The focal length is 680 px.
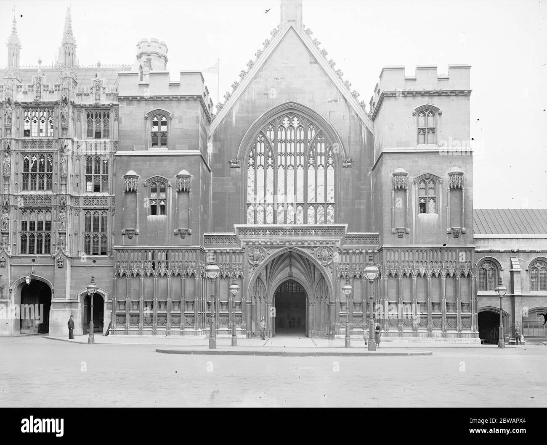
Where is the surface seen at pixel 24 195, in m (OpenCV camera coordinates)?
(-15.70, -1.73, 42.72)

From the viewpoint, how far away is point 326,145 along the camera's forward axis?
134ft

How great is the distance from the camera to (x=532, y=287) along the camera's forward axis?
1719 inches

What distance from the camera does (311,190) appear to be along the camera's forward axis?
4072cm

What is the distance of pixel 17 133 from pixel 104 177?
20.4 feet

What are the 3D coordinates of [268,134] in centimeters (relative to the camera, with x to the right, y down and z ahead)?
(-29, -534, 4109)

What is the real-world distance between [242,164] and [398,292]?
11.9m

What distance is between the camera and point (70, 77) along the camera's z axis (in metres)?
43.5

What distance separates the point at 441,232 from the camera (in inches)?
1462

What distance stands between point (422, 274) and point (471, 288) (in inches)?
107

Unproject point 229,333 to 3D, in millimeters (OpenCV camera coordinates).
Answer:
(-2512, 6347, 38688)

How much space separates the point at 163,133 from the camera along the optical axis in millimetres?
39031

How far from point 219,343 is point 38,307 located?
17.0 meters

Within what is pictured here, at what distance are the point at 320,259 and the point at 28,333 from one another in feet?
64.9

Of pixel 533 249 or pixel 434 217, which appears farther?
pixel 533 249

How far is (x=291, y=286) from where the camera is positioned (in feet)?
152

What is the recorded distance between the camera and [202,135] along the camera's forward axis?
39406mm

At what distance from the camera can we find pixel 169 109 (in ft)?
127
